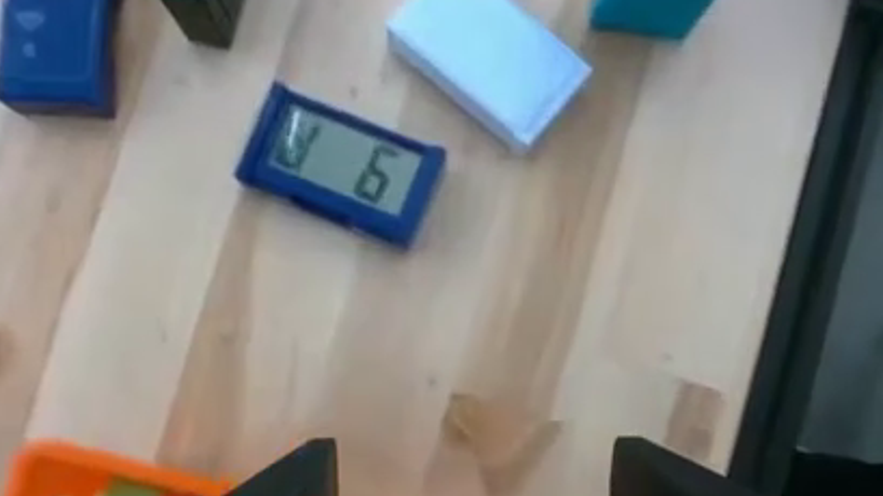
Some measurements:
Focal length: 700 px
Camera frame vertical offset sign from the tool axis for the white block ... up
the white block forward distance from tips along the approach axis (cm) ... 14.5
